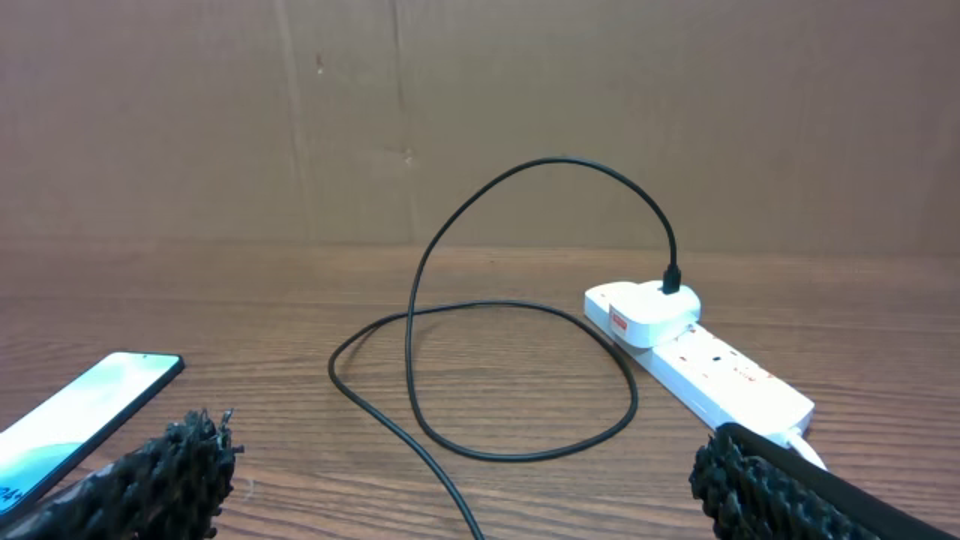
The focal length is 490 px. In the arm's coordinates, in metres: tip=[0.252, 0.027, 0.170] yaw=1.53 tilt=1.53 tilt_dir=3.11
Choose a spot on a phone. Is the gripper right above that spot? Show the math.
Phone: pixel (65, 428)
Going straight down, the gripper lands: below the image
Gap right in the image ~ -0.306 m
Gap up in the image ~ 0.188 m
Image right, in the arm's axes = (cos(yaw), sin(yaw)) = (cos(1.53), sin(1.53)) = (0.041, 0.999)
Image up, in the arm's axes = (-sin(yaw), cos(yaw)) = (-0.999, 0.041)
Move = gap right * image right + gap up * image up = -0.306 * (0.041, 0.999) + 0.188 * (-0.999, 0.041) = (-0.200, -0.298) m
Target = tip + move = (0.252, 0.027) + (-0.200, -0.298) = (0.052, -0.271) m
Length of the move = sqrt((-0.200)**2 + (-0.298)**2) = 0.359 m
Lined up (within 0.02 m)? 0.359 >= 0.02, so no
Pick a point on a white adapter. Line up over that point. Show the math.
White adapter: pixel (714, 380)
Going straight down, the gripper lands: below the image
Gap right in the image ~ 0.162 m
Gap up in the image ~ 0.205 m
Image right, in the arm's axes = (cos(yaw), sin(yaw)) = (cos(1.53), sin(1.53)) = (0.041, 0.999)
Image up, in the arm's axes = (-sin(yaw), cos(yaw)) = (-0.999, 0.041)
Move = gap right * image right + gap up * image up = 0.162 * (0.041, 0.999) + 0.205 * (-0.999, 0.041) = (-0.198, 0.170) m
Target = tip + move = (0.252, 0.027) + (-0.198, 0.170) = (0.054, 0.197) m
Length of the move = sqrt((-0.198)**2 + 0.170**2) = 0.261 m
Lined up to begin with (within 0.02 m)? 0.261 >= 0.02, so no
